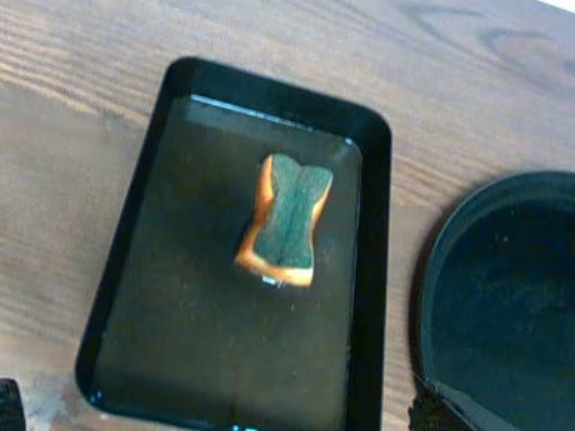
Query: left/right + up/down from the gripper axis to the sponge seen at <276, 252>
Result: 3.9 cm right and 8.5 cm down
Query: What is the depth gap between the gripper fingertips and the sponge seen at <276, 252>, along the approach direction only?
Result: Around 22.4 cm
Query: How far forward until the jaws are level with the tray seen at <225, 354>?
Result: Around 18.8 cm
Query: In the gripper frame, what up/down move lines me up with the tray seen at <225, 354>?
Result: 14.4 cm down
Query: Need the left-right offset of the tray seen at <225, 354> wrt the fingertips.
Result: 0.5 cm right
